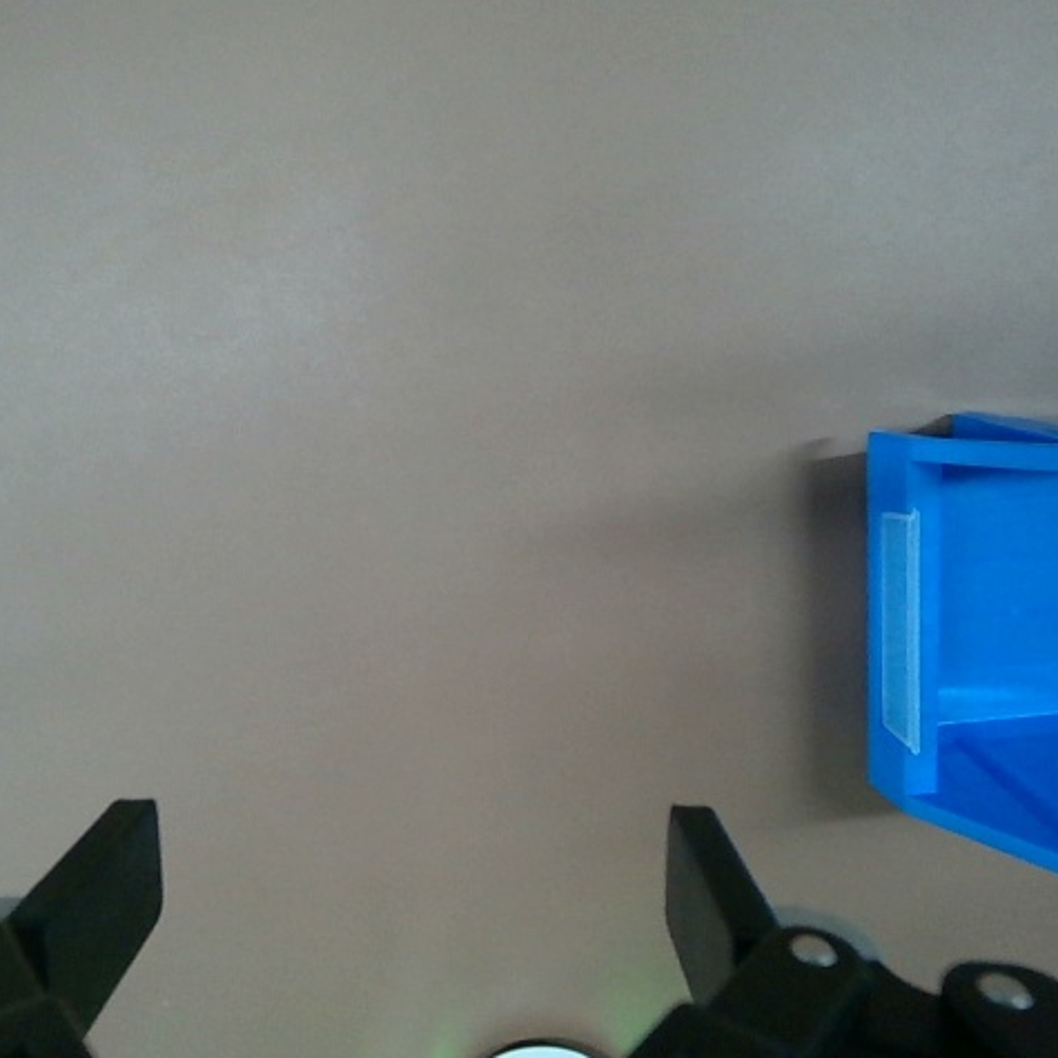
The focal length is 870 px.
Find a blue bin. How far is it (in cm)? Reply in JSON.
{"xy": [1019, 533], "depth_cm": 58.2}
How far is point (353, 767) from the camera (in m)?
0.630
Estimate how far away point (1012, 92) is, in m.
0.522
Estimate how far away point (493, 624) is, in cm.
60.5
